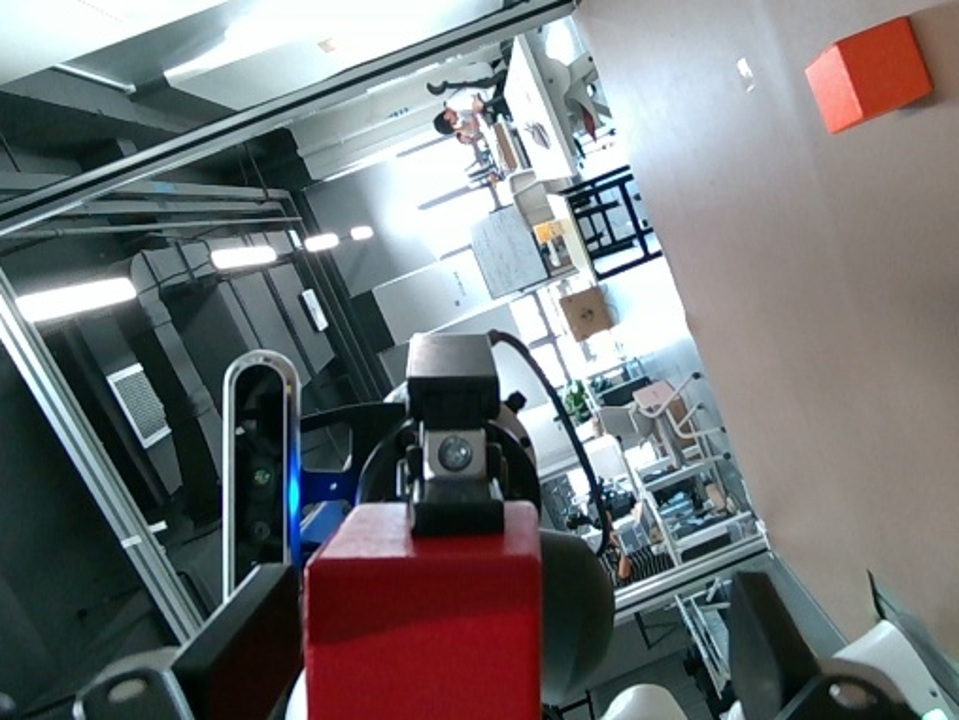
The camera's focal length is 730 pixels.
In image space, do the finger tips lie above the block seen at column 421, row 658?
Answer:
Yes.
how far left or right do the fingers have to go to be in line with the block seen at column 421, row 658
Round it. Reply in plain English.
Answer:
The left/right gap between the gripper fingers and the block seen at column 421, row 658 measures 0.02 m to the left.
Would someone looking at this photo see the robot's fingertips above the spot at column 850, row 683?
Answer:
Yes.
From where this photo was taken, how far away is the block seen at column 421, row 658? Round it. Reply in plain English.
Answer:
Measured from the camera, the block seen at column 421, row 658 is 0.17 m away.
